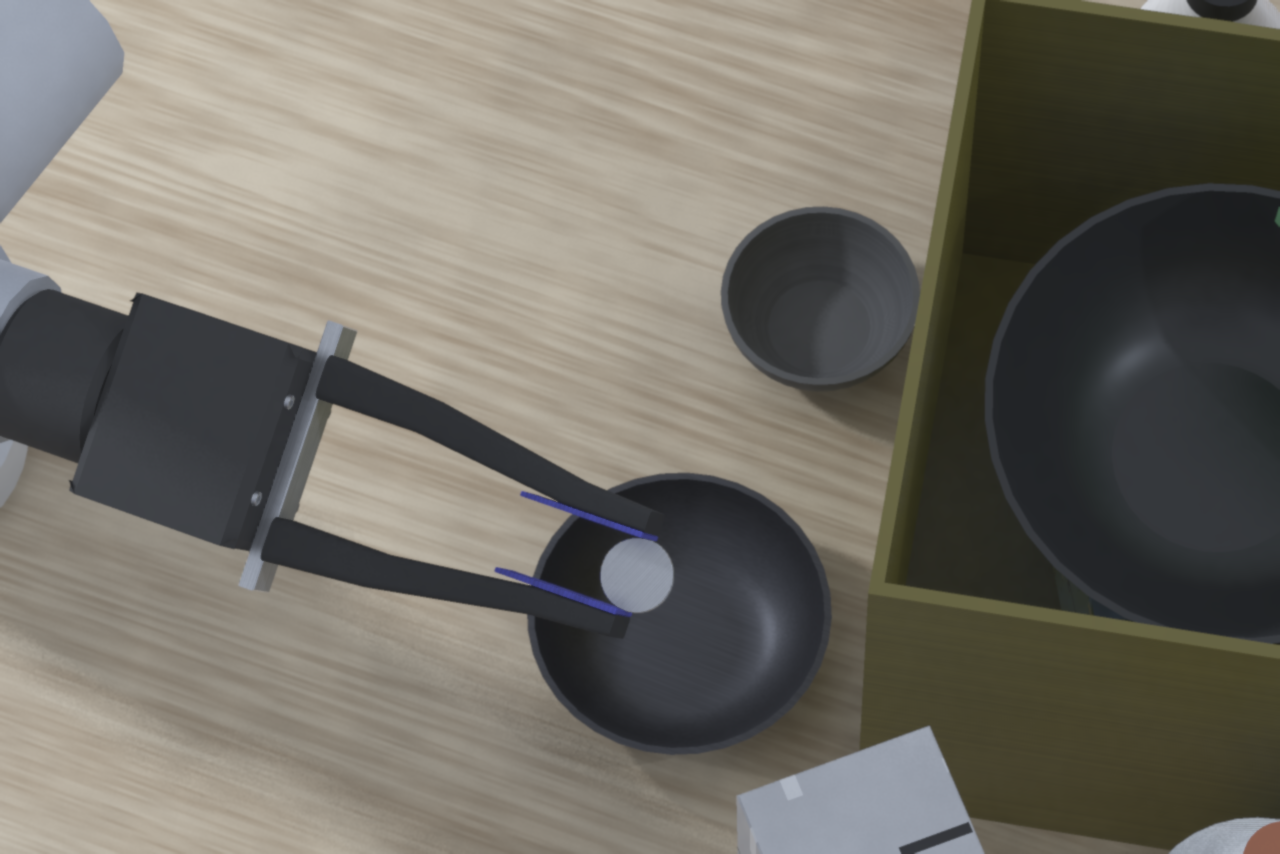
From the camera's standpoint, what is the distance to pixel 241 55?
1905 mm

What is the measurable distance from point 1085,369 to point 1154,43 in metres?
0.13

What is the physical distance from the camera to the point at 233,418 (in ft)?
4.64

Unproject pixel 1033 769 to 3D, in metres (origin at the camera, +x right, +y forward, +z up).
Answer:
(0.155, 1.682, -0.135)

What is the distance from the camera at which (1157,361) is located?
5.573 feet

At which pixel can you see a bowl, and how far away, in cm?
[820,298], 184.2 cm

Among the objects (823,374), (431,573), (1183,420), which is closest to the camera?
(431,573)

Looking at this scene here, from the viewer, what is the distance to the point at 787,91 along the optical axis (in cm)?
189.0

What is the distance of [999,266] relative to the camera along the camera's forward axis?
1847 mm

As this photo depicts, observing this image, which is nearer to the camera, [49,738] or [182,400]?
[182,400]

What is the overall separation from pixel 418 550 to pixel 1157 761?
0.34 metres

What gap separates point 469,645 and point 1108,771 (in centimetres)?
28.3

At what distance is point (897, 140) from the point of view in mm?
1878

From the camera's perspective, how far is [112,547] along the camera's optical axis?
1.81 m

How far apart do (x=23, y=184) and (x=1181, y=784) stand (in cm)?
53.7

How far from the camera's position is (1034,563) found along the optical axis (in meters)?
1.79

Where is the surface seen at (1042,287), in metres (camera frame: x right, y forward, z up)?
(0.157, 1.663, 0.054)

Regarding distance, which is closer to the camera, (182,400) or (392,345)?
(182,400)
